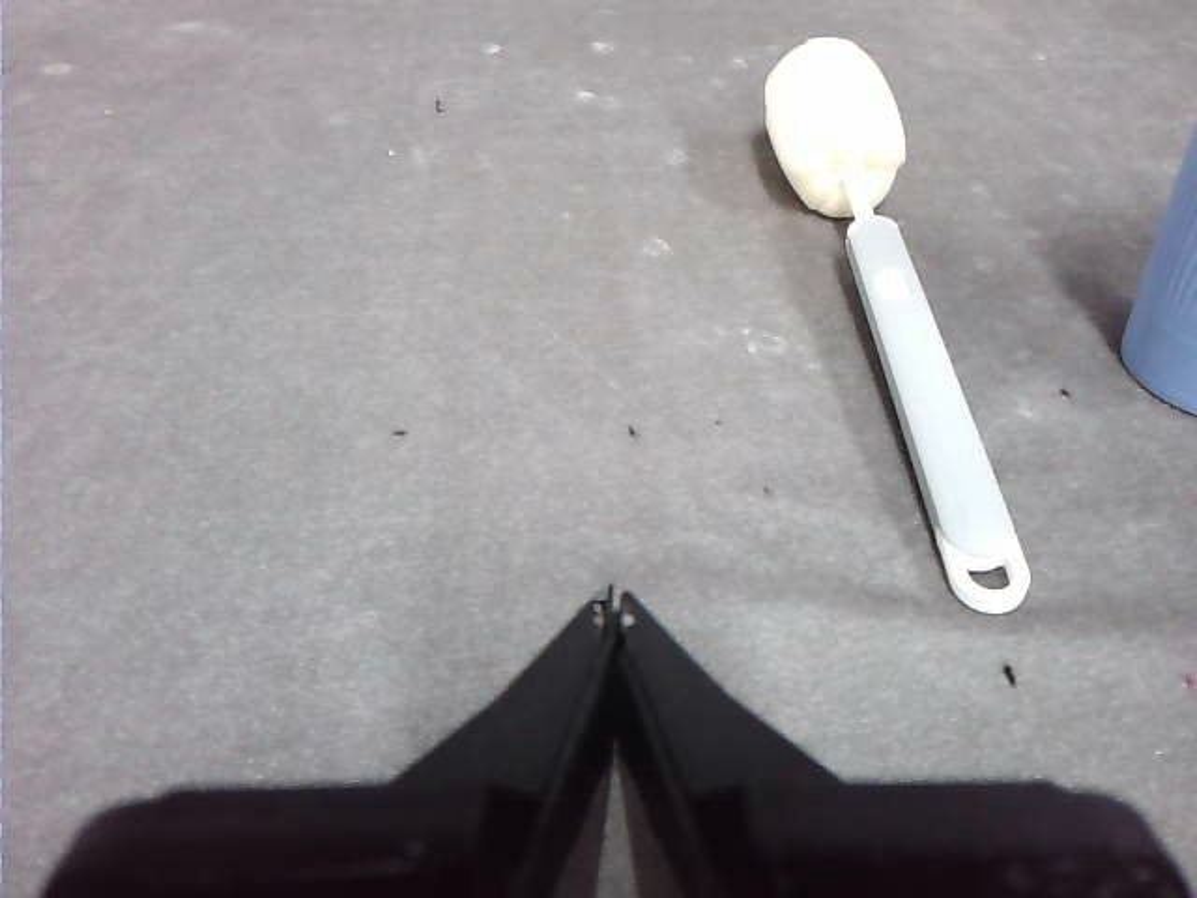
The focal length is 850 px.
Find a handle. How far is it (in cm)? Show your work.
Location: (962, 494)
Edge pixels: (902, 425), (966, 403)
Size in the image = sqrt((966 - 902)^2 + (425 - 403)^2) = 68 px
Physical size ≈ 2.0 cm
Depth = focal length * physical size / size in the image = 850 * 2.0 / 68 = 25.0 cm
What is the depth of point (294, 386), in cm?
27.9
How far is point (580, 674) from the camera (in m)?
0.102
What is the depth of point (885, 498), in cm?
24.9
